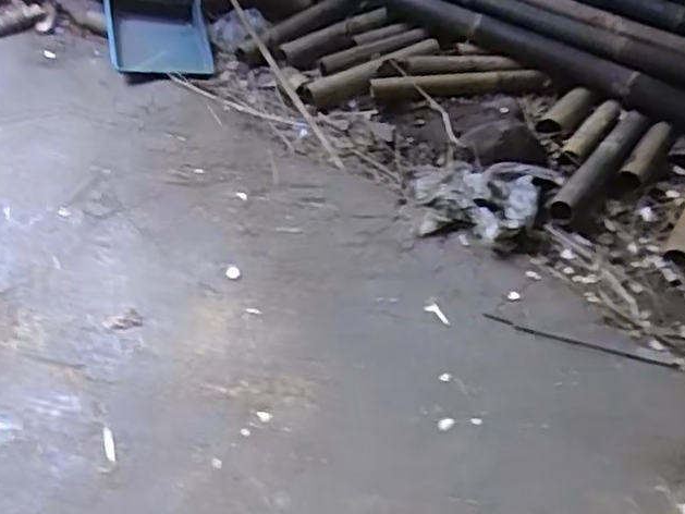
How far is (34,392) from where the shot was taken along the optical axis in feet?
4.122

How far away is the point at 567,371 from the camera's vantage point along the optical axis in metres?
1.276

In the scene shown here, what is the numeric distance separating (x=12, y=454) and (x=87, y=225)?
1.763ft

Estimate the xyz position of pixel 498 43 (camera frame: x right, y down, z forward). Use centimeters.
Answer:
(43.0, -59.1, 194.7)

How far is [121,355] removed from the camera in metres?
1.309

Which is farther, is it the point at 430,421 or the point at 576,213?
the point at 576,213

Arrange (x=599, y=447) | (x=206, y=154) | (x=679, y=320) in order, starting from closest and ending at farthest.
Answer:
1. (x=599, y=447)
2. (x=679, y=320)
3. (x=206, y=154)

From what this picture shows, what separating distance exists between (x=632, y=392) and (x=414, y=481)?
0.428 m

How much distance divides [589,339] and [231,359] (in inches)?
26.57

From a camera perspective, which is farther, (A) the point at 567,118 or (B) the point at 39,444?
(A) the point at 567,118

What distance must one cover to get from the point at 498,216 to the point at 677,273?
1.302 ft

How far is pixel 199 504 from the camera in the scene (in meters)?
1.116

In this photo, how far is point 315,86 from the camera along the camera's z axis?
1920 millimetres

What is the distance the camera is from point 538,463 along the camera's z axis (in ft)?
3.834

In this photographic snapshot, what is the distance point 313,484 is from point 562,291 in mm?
651

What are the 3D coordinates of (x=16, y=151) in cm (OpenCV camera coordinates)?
(-74.9, -24.2, 168.9)

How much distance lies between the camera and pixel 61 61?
1.906 m

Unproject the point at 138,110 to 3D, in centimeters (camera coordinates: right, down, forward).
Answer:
(-50.4, -36.4, 180.0)

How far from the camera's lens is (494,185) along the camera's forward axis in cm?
161.4

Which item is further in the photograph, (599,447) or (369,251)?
(369,251)

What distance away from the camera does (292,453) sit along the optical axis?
1.184 metres

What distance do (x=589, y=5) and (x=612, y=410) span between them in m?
1.180

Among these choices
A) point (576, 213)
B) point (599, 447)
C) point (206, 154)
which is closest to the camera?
point (599, 447)
